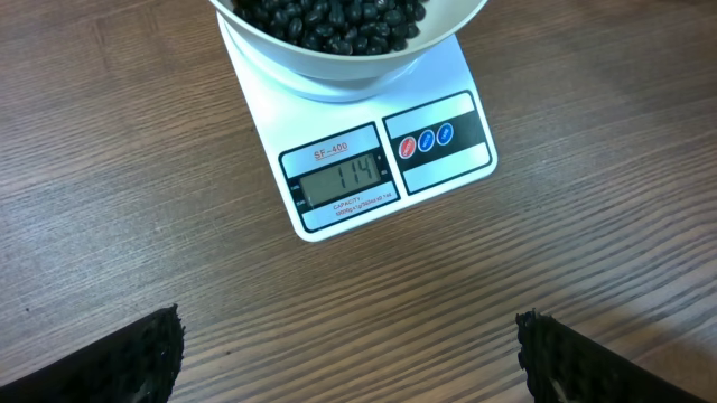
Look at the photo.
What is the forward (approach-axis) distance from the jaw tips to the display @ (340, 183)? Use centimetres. Approx. 15.0 centimetres
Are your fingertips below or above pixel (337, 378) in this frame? Above
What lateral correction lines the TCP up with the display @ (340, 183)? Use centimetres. Left by 1.2 centimetres
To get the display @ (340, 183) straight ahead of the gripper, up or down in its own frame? Down
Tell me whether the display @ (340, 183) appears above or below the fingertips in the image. Above
